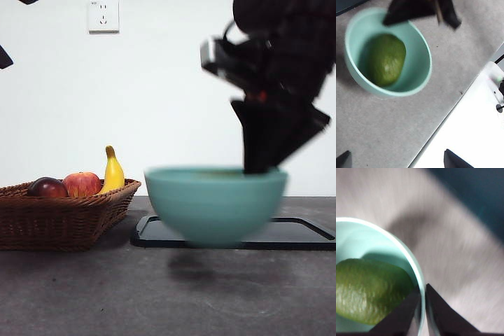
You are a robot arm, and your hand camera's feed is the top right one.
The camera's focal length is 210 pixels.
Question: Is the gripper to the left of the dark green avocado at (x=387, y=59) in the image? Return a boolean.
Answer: false

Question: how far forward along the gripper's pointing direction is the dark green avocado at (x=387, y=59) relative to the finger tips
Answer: approx. 193 millimetres

